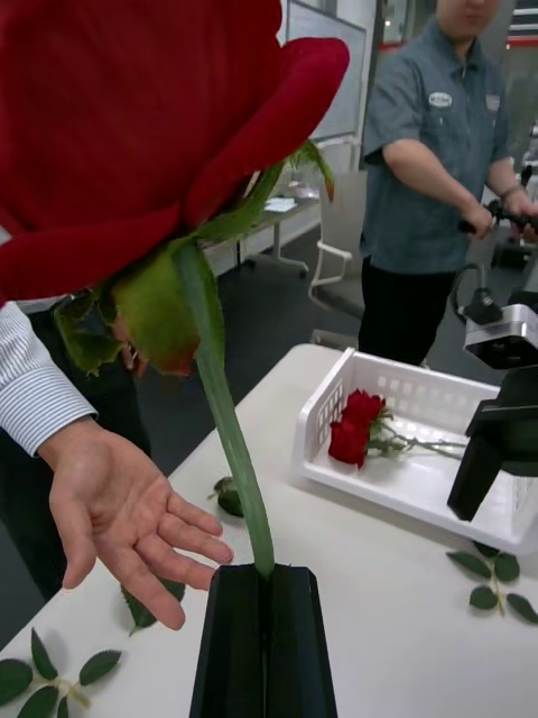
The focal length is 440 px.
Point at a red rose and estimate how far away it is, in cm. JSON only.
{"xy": [348, 442], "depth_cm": 72.5}
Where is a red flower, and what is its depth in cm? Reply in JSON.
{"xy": [103, 136], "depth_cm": 8.9}
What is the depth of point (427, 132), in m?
1.121
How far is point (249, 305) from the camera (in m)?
3.087
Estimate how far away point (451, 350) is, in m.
2.567
